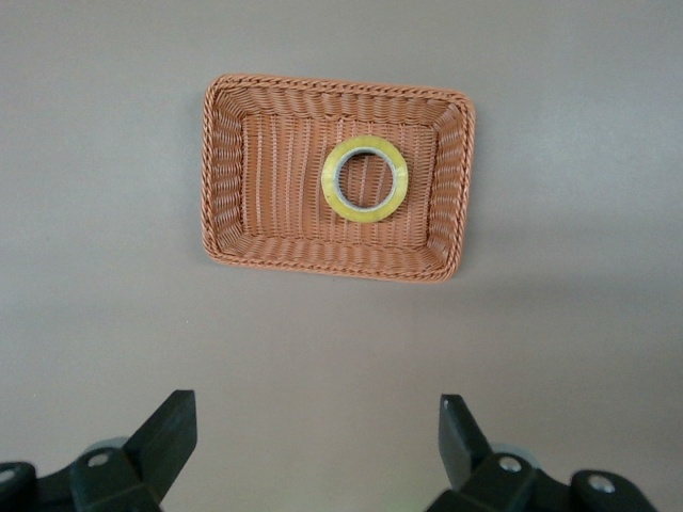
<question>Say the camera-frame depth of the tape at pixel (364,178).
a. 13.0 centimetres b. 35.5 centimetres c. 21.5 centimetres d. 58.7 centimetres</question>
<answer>d. 58.7 centimetres</answer>
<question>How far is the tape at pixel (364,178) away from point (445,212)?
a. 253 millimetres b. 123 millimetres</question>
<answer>b. 123 millimetres</answer>
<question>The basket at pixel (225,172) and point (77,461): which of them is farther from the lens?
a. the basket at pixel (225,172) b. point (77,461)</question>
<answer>a. the basket at pixel (225,172)</answer>
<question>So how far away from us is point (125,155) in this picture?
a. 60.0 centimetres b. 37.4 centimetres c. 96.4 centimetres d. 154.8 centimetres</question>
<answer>a. 60.0 centimetres</answer>
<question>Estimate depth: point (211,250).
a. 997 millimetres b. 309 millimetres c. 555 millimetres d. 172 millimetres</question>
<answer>c. 555 millimetres</answer>
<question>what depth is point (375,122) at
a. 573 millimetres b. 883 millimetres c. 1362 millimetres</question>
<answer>a. 573 millimetres</answer>
